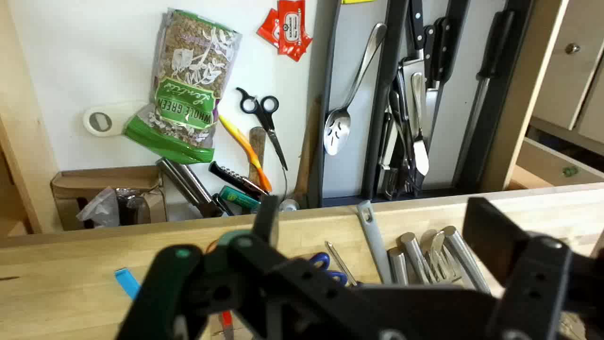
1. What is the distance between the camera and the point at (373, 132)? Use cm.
61.7 cm, roughly.
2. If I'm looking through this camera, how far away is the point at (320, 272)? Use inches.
Roughly 3.6 in from the viewpoint.
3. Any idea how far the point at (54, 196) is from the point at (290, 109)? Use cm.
38.5 cm
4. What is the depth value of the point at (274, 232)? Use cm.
The point at (274, 232) sits about 13.6 cm away.
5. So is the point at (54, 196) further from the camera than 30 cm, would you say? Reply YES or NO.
YES
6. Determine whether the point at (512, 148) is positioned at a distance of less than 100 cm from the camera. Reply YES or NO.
YES
